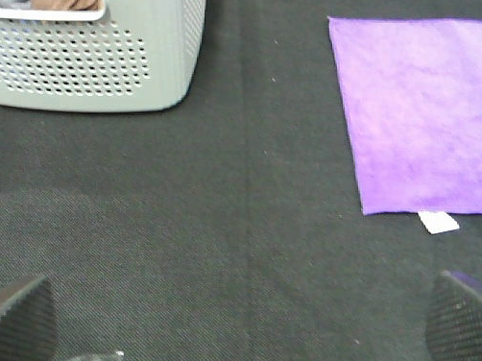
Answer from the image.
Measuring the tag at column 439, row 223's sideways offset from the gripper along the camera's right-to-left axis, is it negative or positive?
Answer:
Negative.
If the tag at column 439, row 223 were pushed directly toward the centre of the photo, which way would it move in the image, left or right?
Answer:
Left.
